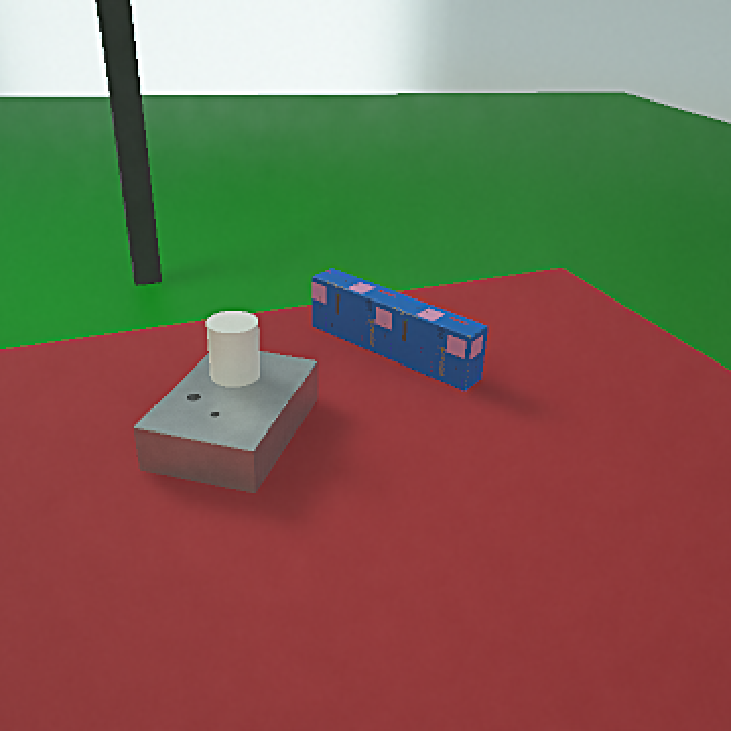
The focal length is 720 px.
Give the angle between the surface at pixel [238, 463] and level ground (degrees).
90 deg
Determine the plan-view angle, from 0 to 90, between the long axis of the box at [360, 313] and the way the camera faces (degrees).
52 deg
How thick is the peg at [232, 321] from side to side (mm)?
30 millimetres
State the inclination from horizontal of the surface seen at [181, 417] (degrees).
0 deg
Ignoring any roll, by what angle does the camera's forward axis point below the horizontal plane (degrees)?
30 deg
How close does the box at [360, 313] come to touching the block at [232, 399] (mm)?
76 millimetres
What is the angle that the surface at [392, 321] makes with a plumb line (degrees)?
0 deg
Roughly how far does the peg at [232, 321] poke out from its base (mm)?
37 millimetres
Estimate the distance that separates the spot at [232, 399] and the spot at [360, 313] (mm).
144 millimetres
